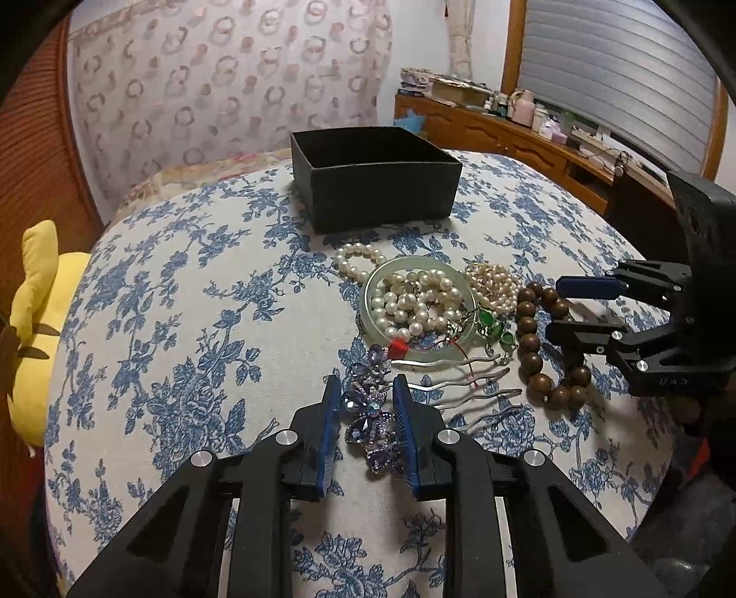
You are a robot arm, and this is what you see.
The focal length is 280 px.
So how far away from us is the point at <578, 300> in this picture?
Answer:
18.9 centimetres
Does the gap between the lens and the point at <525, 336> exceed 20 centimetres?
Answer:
No
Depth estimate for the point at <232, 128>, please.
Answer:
149.0 centimetres
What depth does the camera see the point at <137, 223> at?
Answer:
23.9 centimetres
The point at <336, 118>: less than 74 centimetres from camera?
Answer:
No
